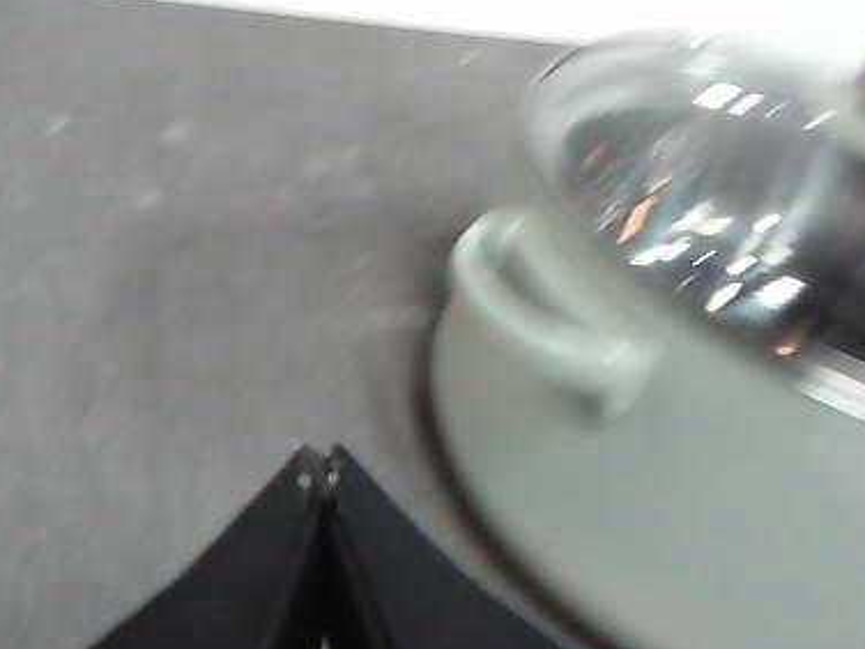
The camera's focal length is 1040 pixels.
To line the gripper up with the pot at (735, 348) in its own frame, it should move 109 mm right and 44 mm down.
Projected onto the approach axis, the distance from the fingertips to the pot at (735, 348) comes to 136 mm.
